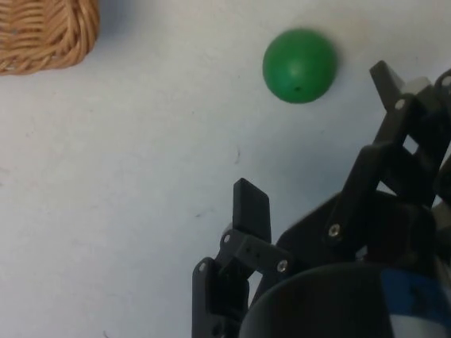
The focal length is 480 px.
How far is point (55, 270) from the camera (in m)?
0.470
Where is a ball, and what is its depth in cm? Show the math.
Pixel: (298, 65)
Opposite edges: (263, 65), (338, 65)
Size in pixels = 338 - 263 = 75 px
Real size ~ 4.5 cm
Distance from the camera = focal length * real size / size in pixels = 480 * 4.5 / 75 = 28.8 cm
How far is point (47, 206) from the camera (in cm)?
41.1
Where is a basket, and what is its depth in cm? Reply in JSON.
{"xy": [47, 31], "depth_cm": 25.2}
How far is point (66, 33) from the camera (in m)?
0.238
